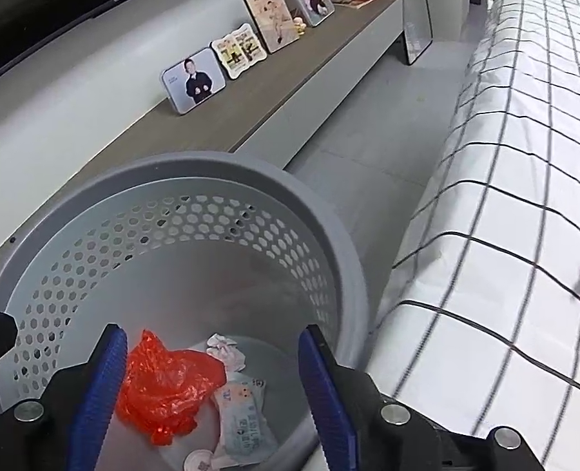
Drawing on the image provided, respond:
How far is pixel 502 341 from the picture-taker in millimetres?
155

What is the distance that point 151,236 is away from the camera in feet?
1.108

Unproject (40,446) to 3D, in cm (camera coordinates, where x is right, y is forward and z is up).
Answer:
(-4.8, 5.9, -4.3)

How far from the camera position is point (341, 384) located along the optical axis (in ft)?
0.301

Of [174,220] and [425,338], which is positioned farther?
[174,220]

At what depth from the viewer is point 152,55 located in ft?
2.904

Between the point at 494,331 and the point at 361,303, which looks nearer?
the point at 494,331

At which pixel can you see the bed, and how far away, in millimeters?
(533,128), 249 millimeters

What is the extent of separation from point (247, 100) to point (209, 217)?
2.262ft

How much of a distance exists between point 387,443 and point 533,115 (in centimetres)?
29.0

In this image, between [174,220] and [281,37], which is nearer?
[174,220]

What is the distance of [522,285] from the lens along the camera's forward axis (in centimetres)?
17.1

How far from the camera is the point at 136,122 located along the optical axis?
3.026 feet

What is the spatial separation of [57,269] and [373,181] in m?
1.075

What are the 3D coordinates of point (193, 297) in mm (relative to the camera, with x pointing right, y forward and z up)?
(-100, 403, -66)

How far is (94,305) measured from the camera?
33.0 centimetres

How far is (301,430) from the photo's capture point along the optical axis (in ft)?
0.524

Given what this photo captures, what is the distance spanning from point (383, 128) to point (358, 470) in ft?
4.801
